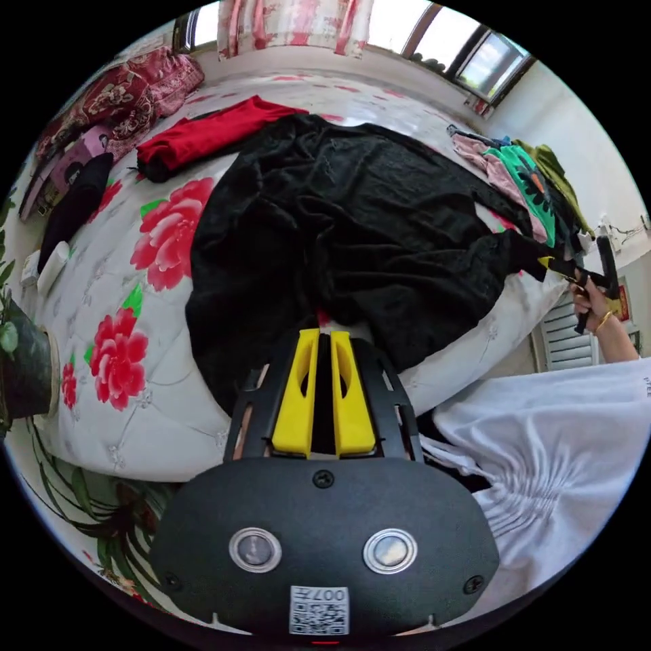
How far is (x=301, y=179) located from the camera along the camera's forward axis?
226 millimetres

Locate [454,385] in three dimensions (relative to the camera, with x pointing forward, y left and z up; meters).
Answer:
(0.216, -0.170, -0.074)

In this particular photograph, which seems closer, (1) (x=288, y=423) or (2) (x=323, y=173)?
(1) (x=288, y=423)

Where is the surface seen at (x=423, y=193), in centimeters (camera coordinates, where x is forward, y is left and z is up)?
(29.1, -19.0, 27.0)

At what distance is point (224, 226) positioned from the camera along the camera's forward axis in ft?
0.663

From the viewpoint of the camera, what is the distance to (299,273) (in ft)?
0.687

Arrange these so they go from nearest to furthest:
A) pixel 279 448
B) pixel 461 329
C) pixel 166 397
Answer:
pixel 279 448
pixel 166 397
pixel 461 329

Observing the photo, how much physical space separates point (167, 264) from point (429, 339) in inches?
13.90

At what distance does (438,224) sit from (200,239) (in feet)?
1.263

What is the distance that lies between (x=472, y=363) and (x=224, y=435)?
0.329 m

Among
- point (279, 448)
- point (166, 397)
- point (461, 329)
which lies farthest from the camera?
point (461, 329)

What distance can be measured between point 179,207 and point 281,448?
0.353m

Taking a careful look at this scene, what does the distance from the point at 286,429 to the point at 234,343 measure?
0.149 meters

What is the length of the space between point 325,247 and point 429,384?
0.210 meters

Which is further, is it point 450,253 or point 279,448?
point 450,253

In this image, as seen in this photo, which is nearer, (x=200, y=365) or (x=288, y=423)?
(x=288, y=423)

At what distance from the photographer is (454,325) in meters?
0.229

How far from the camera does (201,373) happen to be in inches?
6.83

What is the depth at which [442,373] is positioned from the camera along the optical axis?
216 mm

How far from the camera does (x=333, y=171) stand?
24.8 centimetres

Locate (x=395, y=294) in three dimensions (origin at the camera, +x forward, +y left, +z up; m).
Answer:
(0.220, -0.083, 0.043)

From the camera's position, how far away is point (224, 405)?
16.7 cm

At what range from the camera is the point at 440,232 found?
10.83 inches
